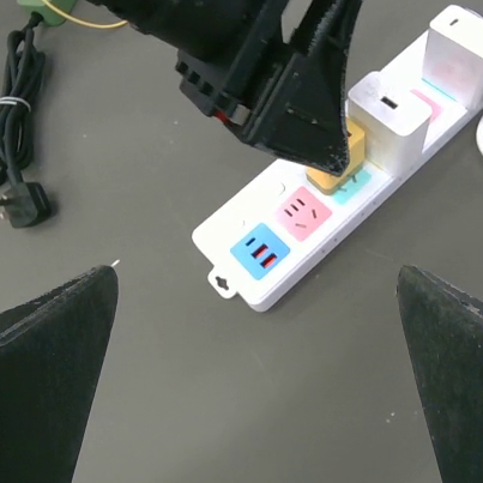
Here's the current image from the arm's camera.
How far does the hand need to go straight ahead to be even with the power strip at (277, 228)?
Roughly 137 millimetres
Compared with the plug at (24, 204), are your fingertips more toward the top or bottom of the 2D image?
Bottom
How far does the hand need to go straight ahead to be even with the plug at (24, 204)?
Roughly 184 millimetres
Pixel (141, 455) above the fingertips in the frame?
No
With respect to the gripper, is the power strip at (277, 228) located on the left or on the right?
Right
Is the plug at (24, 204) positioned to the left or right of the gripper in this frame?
Left
